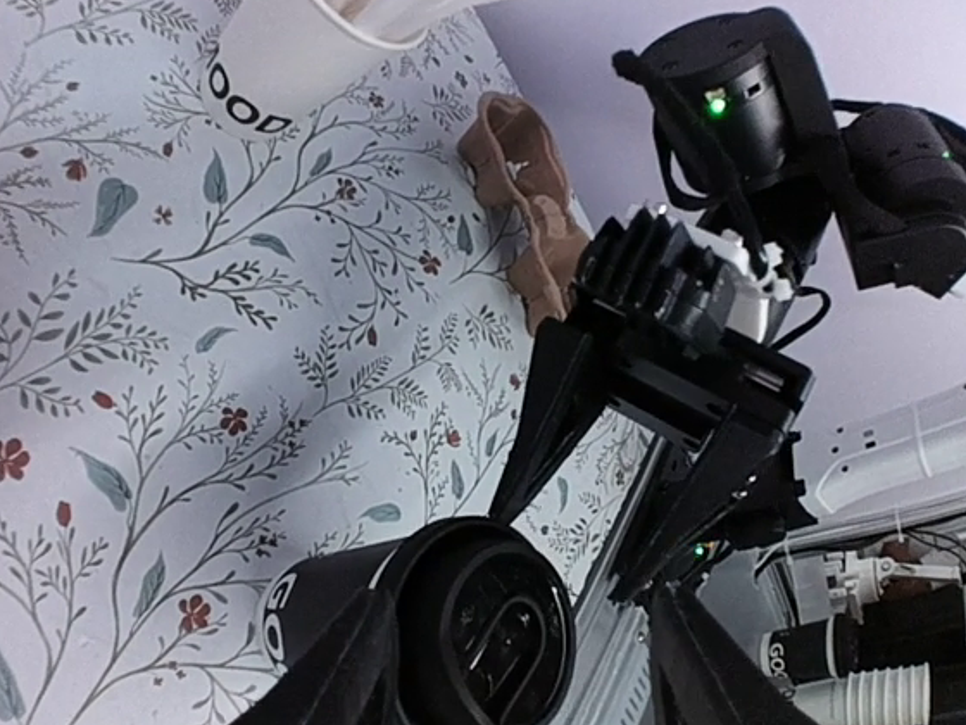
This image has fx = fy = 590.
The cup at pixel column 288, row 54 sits 246 millimetres from the gripper's fingertips.
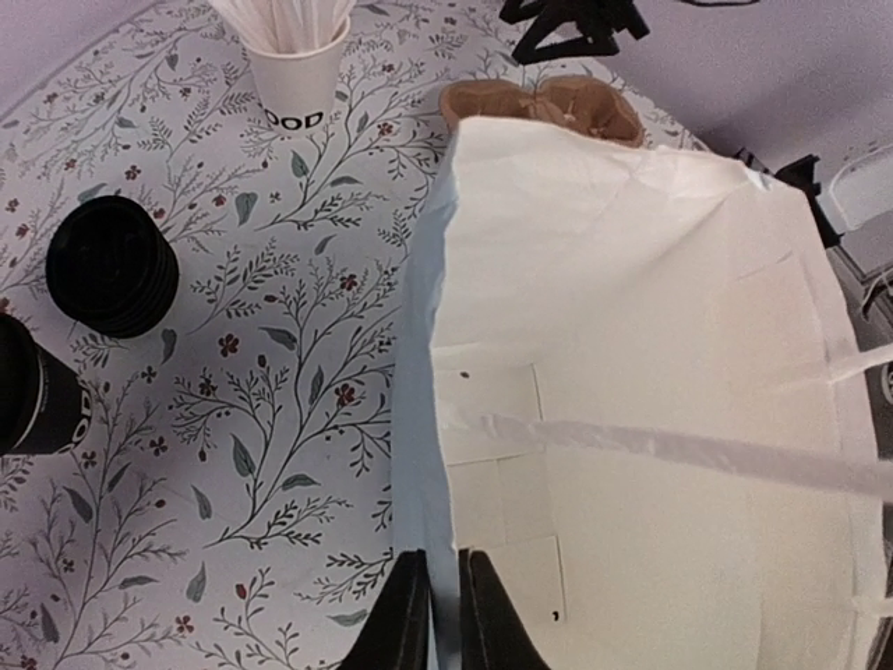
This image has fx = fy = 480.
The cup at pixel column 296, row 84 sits 359 millimetres from the gripper's fingertips.
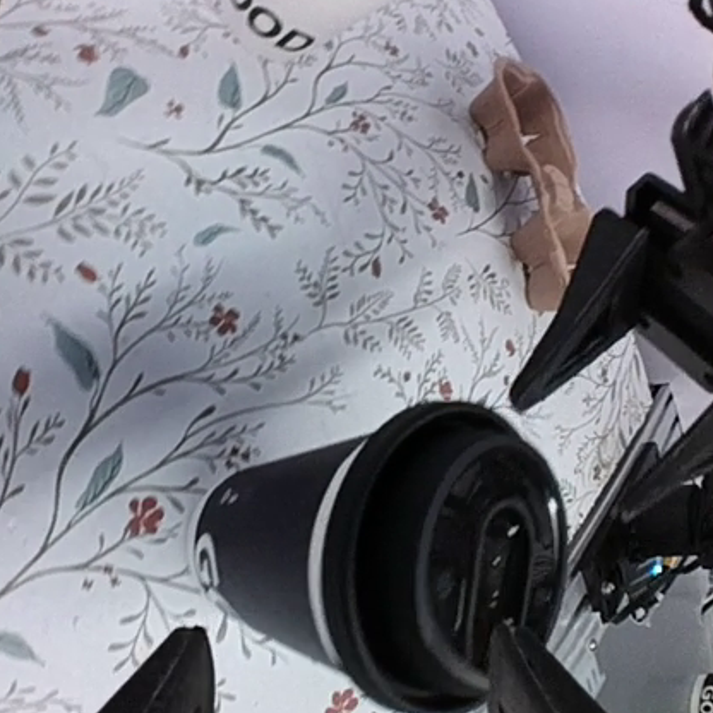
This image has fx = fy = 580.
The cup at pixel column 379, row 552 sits 36 millimetres from the gripper's fingertips.
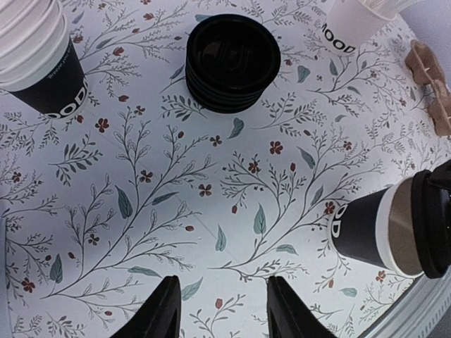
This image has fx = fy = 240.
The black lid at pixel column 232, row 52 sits 208 millimetres from the gripper's fingertips.
